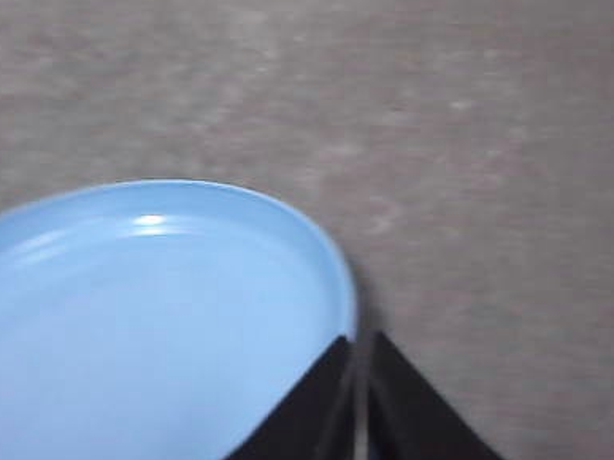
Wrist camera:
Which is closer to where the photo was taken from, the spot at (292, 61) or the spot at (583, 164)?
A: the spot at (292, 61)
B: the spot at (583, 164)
B

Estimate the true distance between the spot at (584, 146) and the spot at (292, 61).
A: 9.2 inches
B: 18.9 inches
A

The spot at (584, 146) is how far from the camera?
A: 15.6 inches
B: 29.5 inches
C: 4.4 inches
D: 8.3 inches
A

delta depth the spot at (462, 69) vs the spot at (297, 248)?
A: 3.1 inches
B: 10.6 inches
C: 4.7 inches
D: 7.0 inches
D

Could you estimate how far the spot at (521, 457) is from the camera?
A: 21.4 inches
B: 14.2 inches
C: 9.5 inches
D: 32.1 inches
C

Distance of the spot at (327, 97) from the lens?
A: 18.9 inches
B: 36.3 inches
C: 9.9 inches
A

